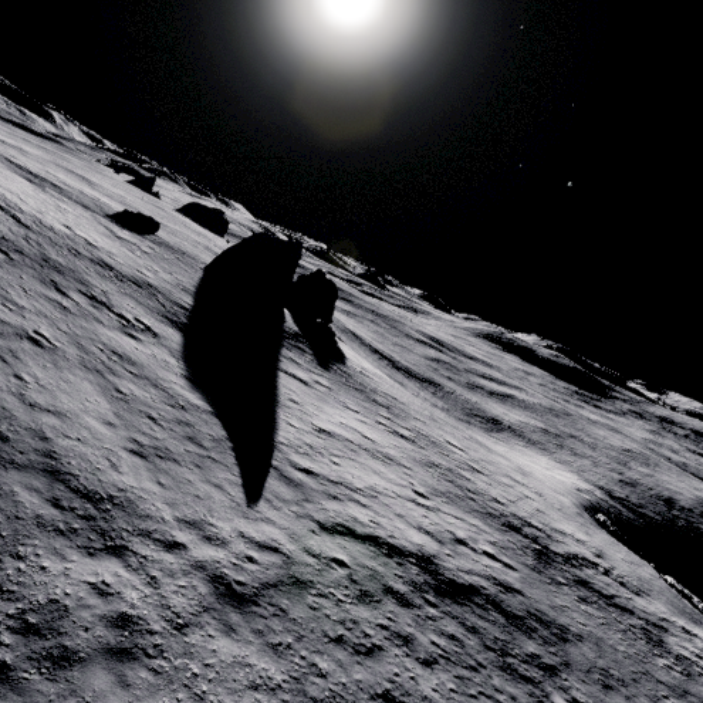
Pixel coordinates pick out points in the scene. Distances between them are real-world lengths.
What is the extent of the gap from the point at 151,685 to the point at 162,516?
3.79 meters

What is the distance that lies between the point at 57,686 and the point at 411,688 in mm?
6635

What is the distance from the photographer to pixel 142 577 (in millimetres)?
8764

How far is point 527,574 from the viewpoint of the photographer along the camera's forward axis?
1769 cm

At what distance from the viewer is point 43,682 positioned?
6459 millimetres

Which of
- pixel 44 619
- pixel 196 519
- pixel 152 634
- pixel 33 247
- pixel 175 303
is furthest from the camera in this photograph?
pixel 175 303

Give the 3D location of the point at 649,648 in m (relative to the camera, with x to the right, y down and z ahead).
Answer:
(10.83, 10.74, 17.49)

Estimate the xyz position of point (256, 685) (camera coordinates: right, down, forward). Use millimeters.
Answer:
(-1635, 5664, 8090)

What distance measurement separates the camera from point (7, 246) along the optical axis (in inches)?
689

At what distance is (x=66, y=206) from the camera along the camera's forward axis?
96.8 ft

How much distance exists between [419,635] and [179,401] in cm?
992

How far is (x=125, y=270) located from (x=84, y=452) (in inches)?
659

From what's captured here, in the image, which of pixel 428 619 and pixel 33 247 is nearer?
pixel 428 619

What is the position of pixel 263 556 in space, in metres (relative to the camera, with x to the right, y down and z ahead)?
(-2.11, 4.83, 11.10)

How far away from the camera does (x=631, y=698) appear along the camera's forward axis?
547 inches

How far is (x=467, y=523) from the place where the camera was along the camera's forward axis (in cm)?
1913

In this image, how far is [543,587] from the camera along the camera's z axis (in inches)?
685

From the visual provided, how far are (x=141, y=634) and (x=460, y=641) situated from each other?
7976mm

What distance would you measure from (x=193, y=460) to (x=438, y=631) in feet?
25.4

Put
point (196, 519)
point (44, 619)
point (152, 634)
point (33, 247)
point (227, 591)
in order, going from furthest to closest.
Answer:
point (33, 247), point (196, 519), point (227, 591), point (152, 634), point (44, 619)

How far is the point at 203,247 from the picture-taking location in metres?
50.7

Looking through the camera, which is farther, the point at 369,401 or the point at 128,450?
the point at 369,401

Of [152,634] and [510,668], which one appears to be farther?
[510,668]
